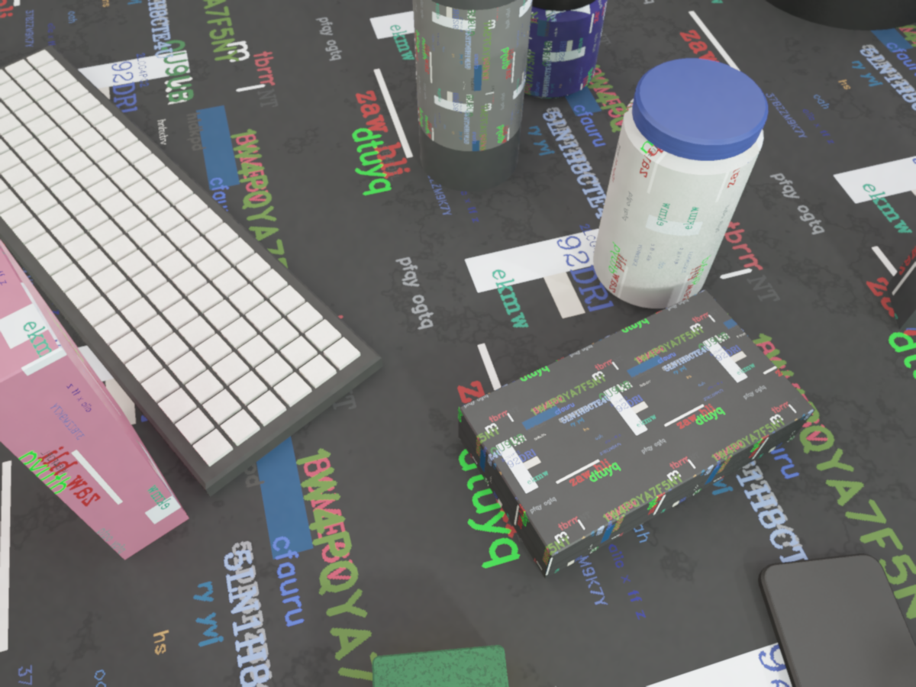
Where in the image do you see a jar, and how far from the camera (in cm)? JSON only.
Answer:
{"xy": [677, 179], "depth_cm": 43.1}

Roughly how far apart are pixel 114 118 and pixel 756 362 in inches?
19.72

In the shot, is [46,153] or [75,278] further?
[46,153]

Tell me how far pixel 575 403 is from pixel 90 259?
1.112 ft

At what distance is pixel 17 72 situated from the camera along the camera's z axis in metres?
0.642

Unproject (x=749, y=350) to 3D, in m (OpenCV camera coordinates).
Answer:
(0.173, 0.004, 0.468)

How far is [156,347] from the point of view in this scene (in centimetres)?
49.3

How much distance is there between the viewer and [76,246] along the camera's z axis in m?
0.539

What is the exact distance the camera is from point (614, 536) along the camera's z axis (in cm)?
43.5

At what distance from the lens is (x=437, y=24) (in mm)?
484

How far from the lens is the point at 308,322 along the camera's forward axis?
50.4cm

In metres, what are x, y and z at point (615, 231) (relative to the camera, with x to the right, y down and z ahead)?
(0.098, -0.070, 0.493)

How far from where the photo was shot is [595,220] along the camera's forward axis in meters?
0.577

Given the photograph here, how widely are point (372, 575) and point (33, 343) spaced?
214 mm

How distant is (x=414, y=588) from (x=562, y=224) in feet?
0.929

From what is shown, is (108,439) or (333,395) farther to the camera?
(333,395)

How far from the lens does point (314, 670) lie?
40.3 centimetres

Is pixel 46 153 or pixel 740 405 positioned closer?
pixel 740 405
